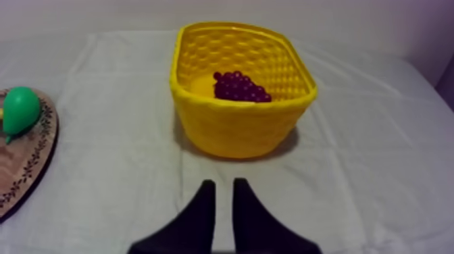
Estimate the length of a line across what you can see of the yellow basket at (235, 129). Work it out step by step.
True size ~ 15.6 cm
Edges: (171, 84), (314, 98)
Apparent size = sqrt((314 - 171)**2 + (98 - 84)**2) = 144 px
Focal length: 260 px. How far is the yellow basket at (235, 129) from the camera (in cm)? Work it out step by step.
Depth = focal length * true size / apparent size = 260 * 15.6 / 144 = 28.2 cm
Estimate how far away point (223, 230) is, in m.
0.267
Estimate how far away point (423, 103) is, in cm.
49.6
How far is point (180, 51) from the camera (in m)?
0.342
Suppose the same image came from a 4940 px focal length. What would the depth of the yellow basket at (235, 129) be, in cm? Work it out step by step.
Depth = focal length * true size / apparent size = 4940 * 15.6 / 144 = 535.2 cm
